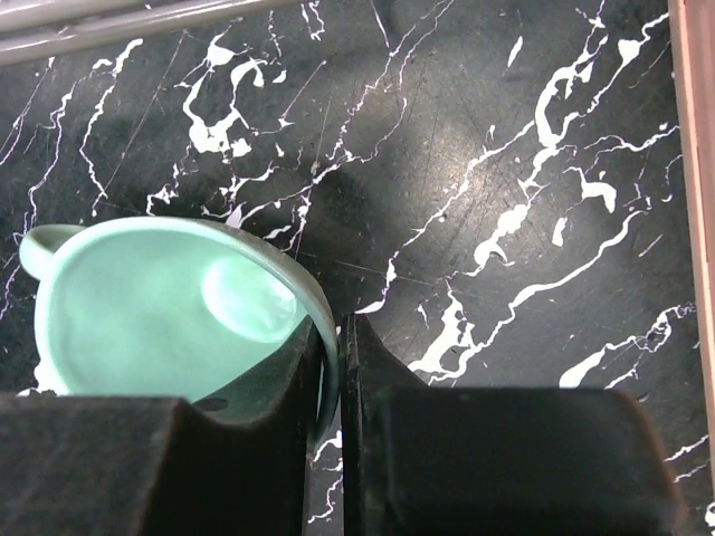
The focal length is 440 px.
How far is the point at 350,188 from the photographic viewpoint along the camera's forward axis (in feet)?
0.57

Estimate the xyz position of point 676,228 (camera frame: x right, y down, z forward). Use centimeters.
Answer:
(12.4, -1.7, 16.9)

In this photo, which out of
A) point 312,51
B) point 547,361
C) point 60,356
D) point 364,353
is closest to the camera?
point 364,353

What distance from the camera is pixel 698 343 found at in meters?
0.18

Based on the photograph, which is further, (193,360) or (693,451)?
(693,451)

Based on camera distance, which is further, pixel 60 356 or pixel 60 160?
pixel 60 160

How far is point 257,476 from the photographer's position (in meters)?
0.05

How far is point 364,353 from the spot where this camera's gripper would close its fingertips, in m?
0.05

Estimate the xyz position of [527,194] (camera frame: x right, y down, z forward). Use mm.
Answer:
(65, -30, 169)

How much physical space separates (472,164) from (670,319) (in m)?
0.11

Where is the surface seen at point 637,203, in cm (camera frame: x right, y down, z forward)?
(10.7, -2.6, 16.7)

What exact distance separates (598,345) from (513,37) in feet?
0.42

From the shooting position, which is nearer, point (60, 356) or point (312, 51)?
point (60, 356)

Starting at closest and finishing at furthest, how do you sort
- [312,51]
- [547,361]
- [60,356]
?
[60,356] → [312,51] → [547,361]

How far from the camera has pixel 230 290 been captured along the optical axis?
177 millimetres

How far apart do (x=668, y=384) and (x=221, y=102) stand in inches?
8.61

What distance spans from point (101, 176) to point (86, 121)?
0.86 inches

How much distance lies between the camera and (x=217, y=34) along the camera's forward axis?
0.16 meters

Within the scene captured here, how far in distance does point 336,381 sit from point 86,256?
0.274ft

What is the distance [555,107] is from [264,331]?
14.2 centimetres

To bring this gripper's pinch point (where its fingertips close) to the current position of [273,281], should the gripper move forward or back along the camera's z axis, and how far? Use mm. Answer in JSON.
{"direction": "forward", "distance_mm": 25}

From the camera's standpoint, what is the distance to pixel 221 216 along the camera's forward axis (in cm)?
17.9

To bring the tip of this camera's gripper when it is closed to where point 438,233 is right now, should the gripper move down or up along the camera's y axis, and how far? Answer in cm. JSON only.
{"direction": "up", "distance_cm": 3.2}

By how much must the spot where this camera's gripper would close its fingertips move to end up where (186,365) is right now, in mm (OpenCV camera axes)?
(-58, 19, 18)

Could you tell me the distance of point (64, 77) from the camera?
16.8 centimetres

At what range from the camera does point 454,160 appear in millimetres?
168

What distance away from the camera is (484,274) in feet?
0.59
